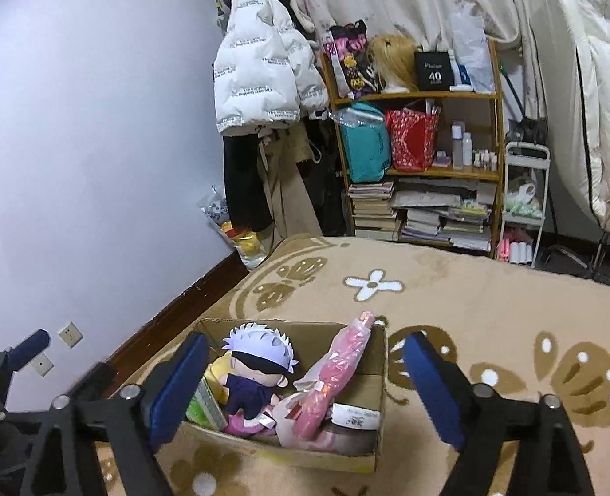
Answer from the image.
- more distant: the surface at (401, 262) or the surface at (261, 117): surface at (261, 117)
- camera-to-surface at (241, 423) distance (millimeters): 257
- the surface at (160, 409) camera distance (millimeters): 63
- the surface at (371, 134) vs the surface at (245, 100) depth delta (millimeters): 183
